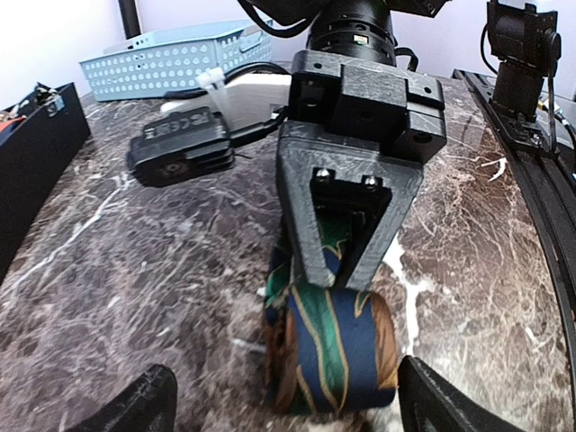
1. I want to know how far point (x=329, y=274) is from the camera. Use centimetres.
About 13.8 centimetres
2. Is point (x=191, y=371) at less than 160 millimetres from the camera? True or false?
True
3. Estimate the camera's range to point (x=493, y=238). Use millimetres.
About 171 millimetres
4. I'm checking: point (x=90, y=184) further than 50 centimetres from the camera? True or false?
False
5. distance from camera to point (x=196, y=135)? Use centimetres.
About 13.3 centimetres
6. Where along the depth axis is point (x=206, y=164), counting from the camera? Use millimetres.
About 150 millimetres
